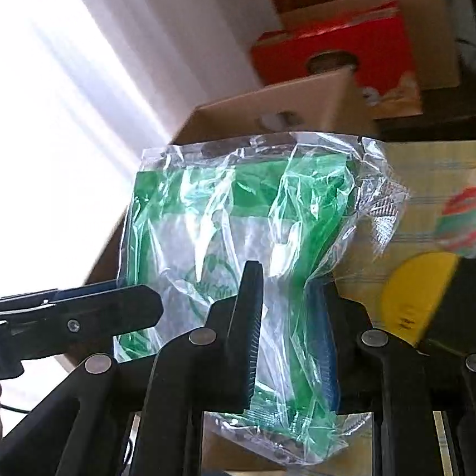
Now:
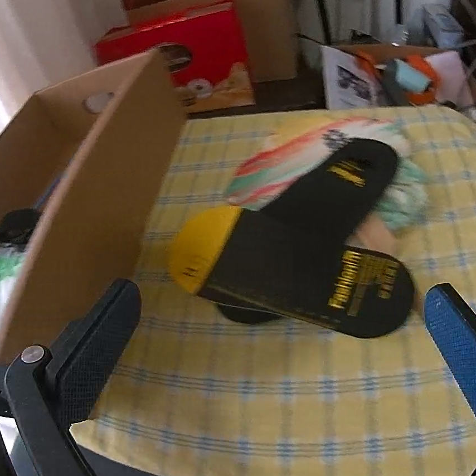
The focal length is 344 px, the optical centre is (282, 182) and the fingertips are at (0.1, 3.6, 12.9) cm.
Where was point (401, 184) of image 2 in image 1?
out of view
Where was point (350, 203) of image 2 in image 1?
out of view
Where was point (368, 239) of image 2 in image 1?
out of view
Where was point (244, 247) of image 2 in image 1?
[463, 299]
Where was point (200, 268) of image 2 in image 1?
[417, 320]
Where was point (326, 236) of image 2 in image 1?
out of view
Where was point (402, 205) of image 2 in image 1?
out of view
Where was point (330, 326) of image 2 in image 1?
out of view
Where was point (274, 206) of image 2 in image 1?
out of view
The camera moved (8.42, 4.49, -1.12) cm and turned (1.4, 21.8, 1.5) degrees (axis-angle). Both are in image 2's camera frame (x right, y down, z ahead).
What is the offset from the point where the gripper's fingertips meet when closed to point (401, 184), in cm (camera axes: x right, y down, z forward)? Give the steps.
In image 1: out of view, so can't triangulate
Depth ≈ 31.0 cm
Right of the camera ≈ 11.1 cm
Down from the camera ≈ 0.2 cm
Offset = (right, down, depth) − fingertips = (11.1, 0.2, 31.0) − (0.1, 3.6, 12.9) = (11.0, -3.4, 18.1) cm
Is that point where the fingertips would close? no
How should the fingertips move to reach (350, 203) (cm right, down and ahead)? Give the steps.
In image 1: out of view, so can't triangulate
Depth ≈ 29.9 cm
Right of the camera = (x − centre x) × depth ÷ focal length = (350 − 282) × 29.9 ÷ 344 = 5.9 cm
Down from the camera = (y − centre y) × depth ÷ focal length = (203 − 182) × 29.9 ÷ 344 = 1.8 cm
Offset = (right, down, depth) − fingertips = (5.9, 1.8, 29.9) − (0.1, 3.6, 12.9) = (5.8, -1.8, 17.0) cm
Is that point where the fingertips would close? no
